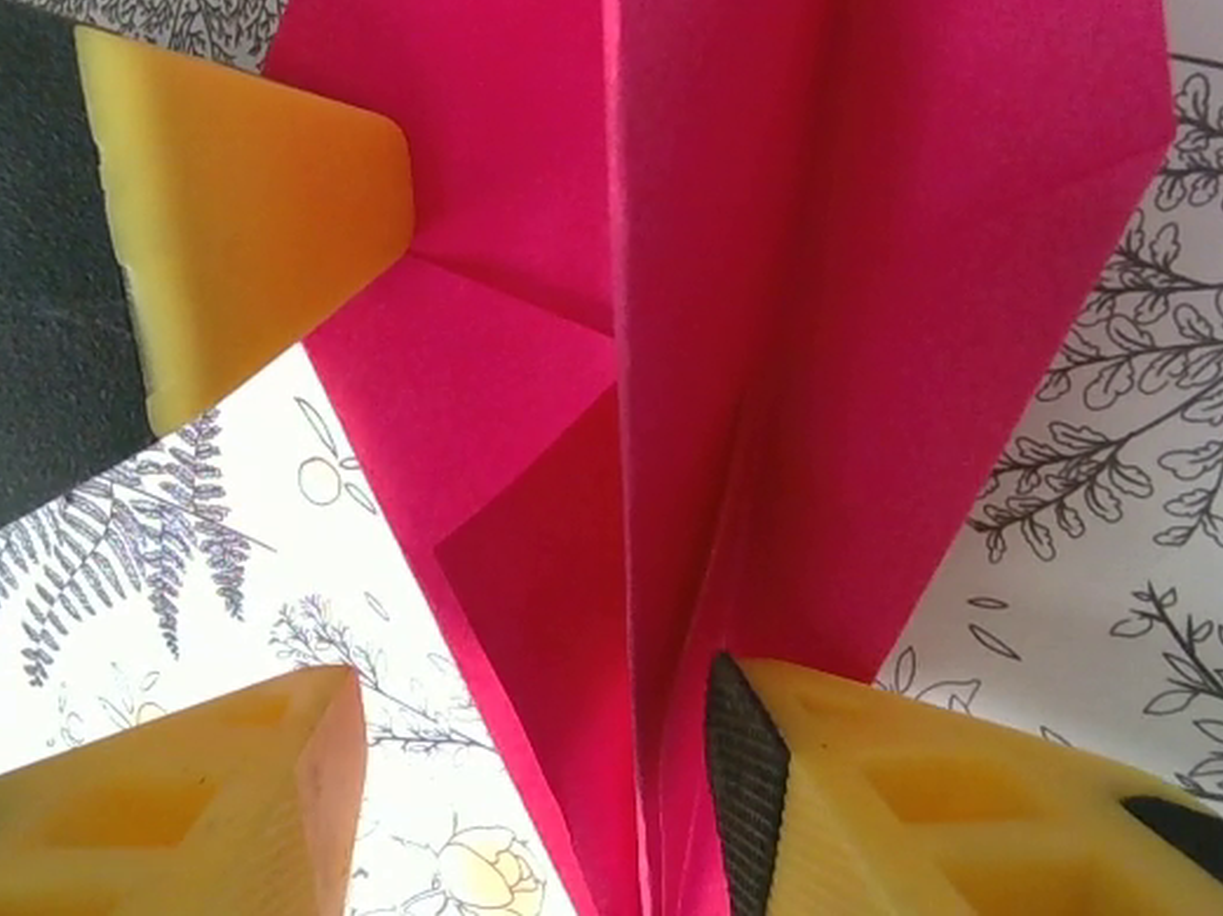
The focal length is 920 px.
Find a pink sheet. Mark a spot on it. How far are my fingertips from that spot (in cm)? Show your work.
Where the fingertips would meet: at (542, 701), depth: about 9.3 cm
Pink sheet: at (775, 88), depth: about 8.0 cm
Forward = object depth - fingertip depth = 8.0 - 9.3 = -1.3 cm
Right of the fingertips: about 2.0 cm
Down from the fingertips: about -5.9 cm
Total distance = sqrt(forward^2 + right^2 + down^2) = sqrt((-1.3)^2 + 2.0^2 + (-5.9)^2) = 6.4 cm
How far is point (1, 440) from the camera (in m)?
0.08
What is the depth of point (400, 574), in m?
0.14
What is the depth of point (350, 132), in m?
0.10
